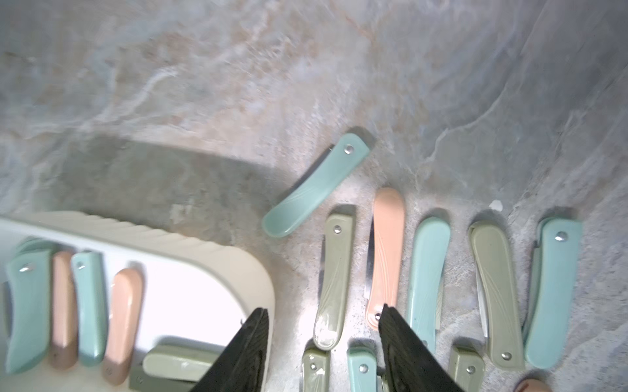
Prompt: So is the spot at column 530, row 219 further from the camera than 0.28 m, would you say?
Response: No.

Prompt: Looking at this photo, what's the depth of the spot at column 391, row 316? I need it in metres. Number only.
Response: 0.087

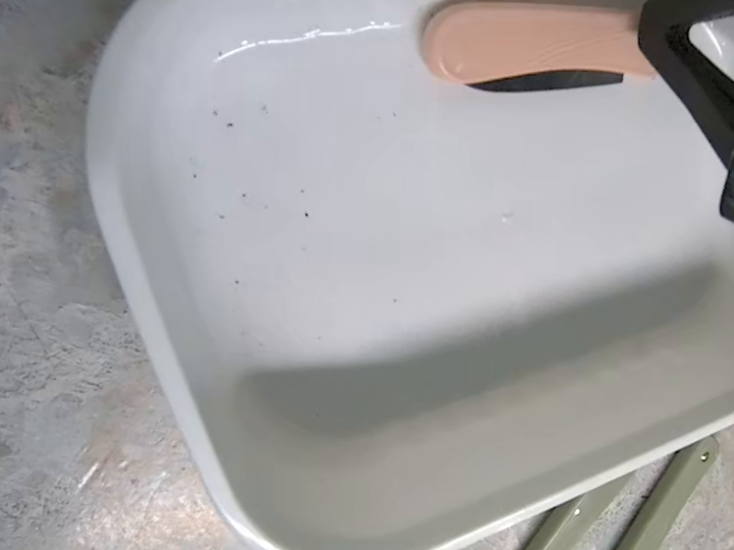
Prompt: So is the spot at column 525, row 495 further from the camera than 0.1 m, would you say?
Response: Yes.

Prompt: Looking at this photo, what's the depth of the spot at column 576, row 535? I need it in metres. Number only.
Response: 0.293

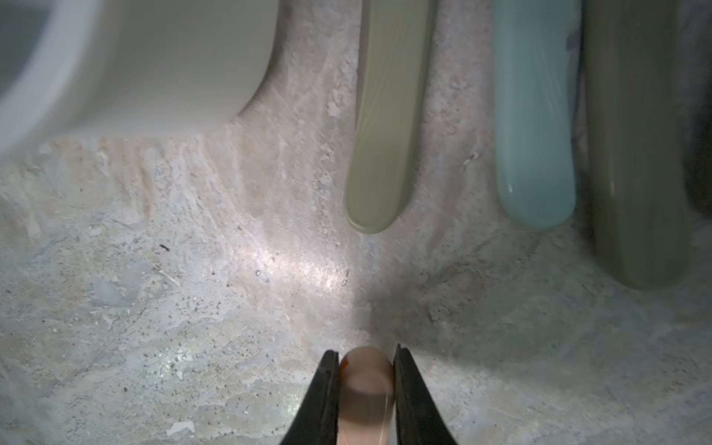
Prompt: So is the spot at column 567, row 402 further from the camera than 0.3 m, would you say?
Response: No.

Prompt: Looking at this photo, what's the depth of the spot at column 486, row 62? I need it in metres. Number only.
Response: 0.083

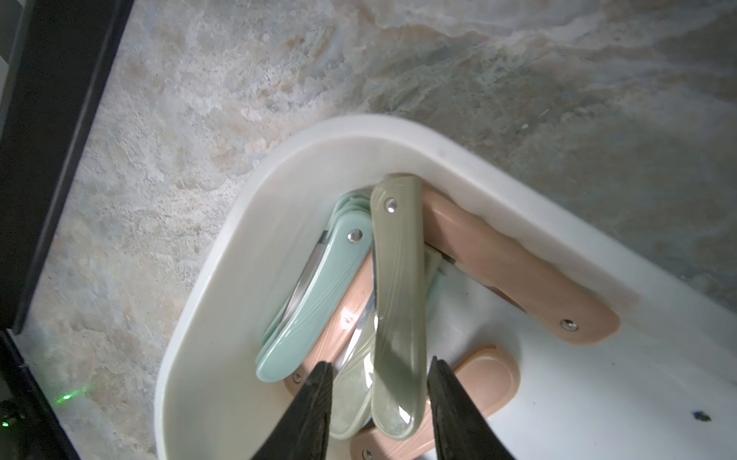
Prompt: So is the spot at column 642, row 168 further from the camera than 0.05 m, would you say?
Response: Yes.

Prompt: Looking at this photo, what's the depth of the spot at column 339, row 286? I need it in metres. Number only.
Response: 0.128

